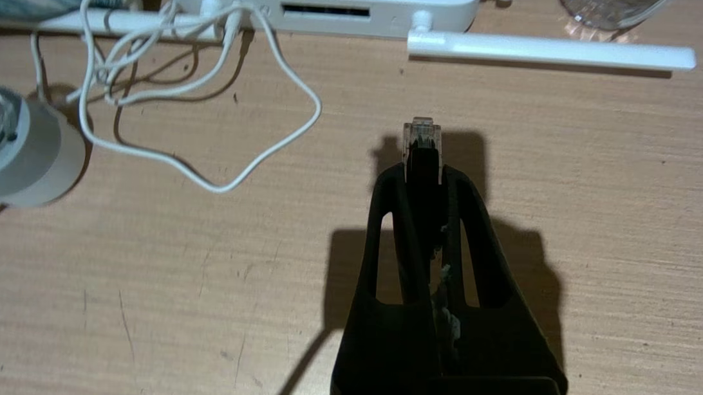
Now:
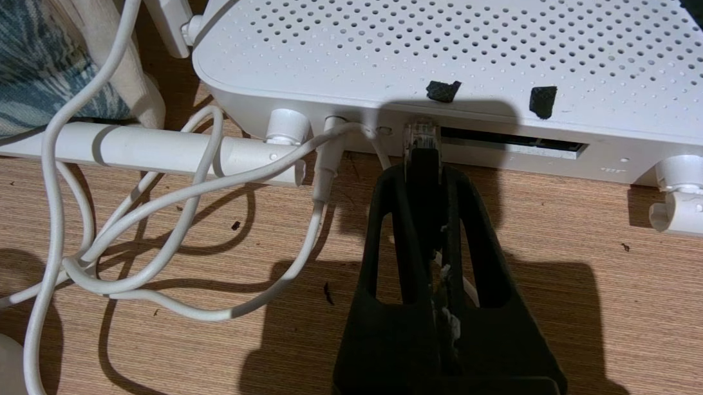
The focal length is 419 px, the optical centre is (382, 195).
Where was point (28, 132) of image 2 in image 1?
[68, 10]
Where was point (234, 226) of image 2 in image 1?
[186, 67]
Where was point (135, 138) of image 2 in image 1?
[127, 15]
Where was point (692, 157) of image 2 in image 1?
[422, 12]
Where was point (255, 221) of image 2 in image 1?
[198, 66]
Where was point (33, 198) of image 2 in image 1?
[69, 58]
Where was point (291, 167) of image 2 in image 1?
[211, 26]
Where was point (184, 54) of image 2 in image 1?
out of view
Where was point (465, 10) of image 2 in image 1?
out of view
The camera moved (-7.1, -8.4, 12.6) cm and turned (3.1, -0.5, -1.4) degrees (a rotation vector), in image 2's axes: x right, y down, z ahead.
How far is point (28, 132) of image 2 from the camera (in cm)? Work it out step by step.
In image 1: (68, 10)
Lens distortion: small
Corrected for the turn = (68, 10) rotated by (-3.1, 0.5, 1.4) degrees = (85, 30)
Parallax in y = 30 − 132 = -102 px
Pixels from centre = 30 − 195 = -165 px
Depth = (focal length × move down − pixels from centre × move ahead) / parallax = (419 × (-8.4) − (-165) × 12.6) / (-102) = (-3519.6 − (-2079)) / (-102) = -1440.6 / (-102) = 14.1 cm
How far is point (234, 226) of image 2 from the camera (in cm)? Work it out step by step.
In image 1: (186, 67)
Lens distortion: small
Corrected for the turn = (186, 67) rotated by (-3.1, 0.5, 1.4) degrees = (196, 87)
Parallax in y = 87 − 226 = -139 px
Pixels from centre = 87 − 195 = -108 px
Depth = (focal length × move down − pixels from centre × move ahead) / parallax = (419 × (-8.4) − (-108) × 12.6) / (-139) = (-3519.6 − (-1360.8)) / (-139) = -2158.8 / (-139) = 15.5 cm
